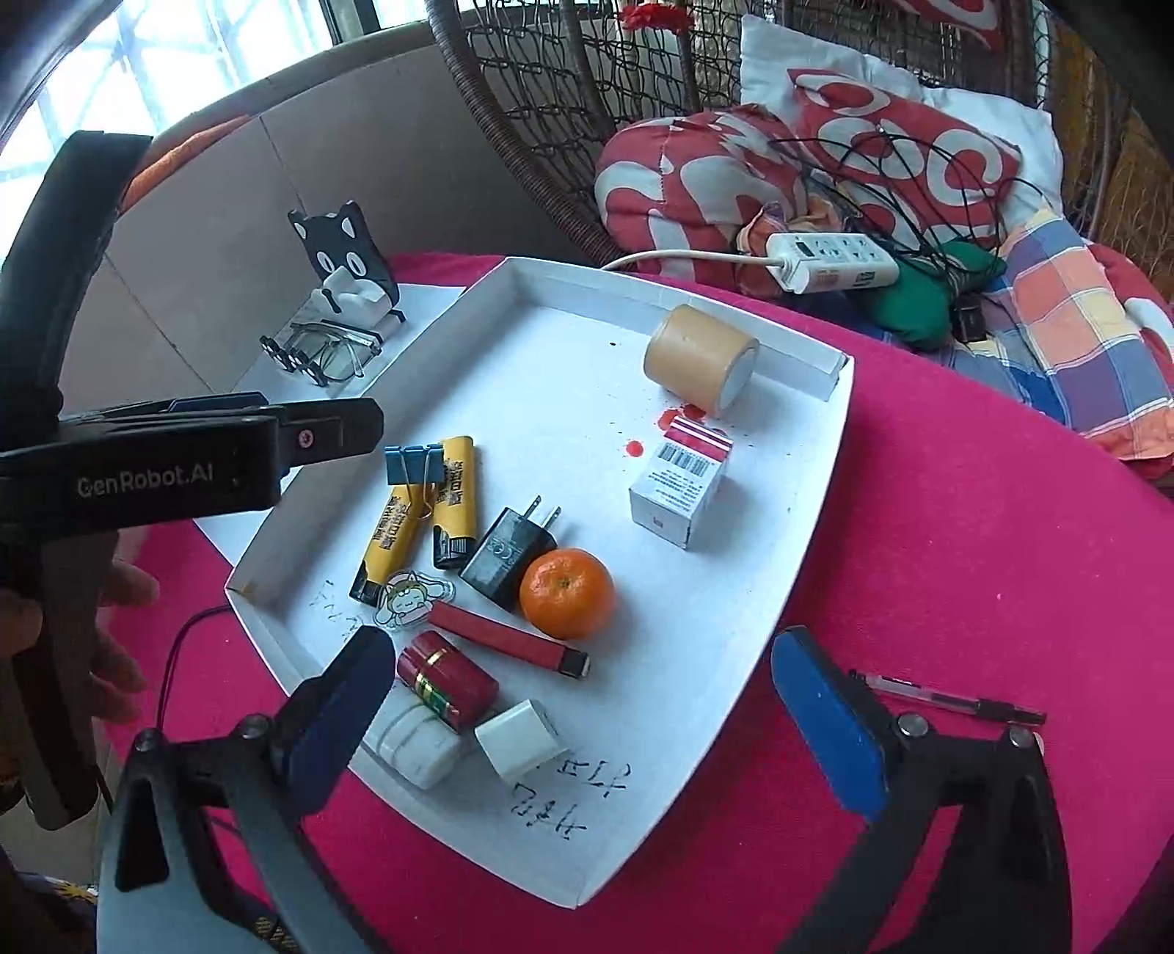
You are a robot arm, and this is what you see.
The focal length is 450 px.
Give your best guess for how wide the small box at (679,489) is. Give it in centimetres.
Somewhere near 3.3 cm.

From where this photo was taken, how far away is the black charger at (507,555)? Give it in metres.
About 0.207 m.

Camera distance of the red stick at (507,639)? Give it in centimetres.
About 19.2 cm.

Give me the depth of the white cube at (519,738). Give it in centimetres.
Maybe 16.2 cm.

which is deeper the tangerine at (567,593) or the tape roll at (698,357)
I think the tape roll.

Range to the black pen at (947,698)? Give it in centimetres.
Close to 15.3 cm.

